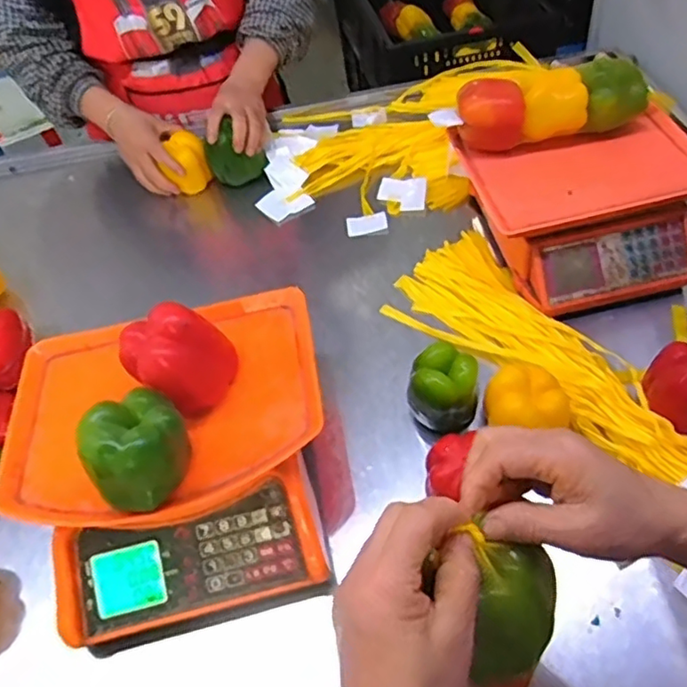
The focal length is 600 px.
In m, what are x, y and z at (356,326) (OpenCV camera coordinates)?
(0.021, -0.024, 0.803)

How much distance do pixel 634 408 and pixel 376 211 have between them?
497mm

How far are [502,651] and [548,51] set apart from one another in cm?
159.4

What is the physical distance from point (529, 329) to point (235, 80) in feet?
2.100

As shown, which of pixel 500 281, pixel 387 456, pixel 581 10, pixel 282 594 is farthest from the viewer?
pixel 581 10

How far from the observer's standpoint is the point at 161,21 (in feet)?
3.216

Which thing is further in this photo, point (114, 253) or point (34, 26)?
point (114, 253)

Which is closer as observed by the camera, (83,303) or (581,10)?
(83,303)

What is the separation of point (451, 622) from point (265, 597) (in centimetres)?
31.3

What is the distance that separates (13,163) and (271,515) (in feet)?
3.157

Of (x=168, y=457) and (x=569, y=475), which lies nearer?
(x=569, y=475)

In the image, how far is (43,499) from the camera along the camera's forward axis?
1.890 ft

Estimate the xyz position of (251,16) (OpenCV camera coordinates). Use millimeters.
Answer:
(-161, -578, 1035)

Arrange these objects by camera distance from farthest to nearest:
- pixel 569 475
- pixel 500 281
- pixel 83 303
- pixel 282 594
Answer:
pixel 83 303, pixel 500 281, pixel 282 594, pixel 569 475

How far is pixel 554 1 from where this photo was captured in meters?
1.394

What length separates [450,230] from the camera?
91.6 cm

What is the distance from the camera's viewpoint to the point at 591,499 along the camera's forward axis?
1.128 feet

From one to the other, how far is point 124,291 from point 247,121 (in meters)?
0.401

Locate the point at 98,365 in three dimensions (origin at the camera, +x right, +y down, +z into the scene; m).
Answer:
(-0.247, 0.020, 0.654)

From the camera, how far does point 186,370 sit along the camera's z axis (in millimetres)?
557

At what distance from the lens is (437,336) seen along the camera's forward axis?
763 millimetres

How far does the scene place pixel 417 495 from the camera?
641 millimetres

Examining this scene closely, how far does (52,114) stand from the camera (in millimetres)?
1042
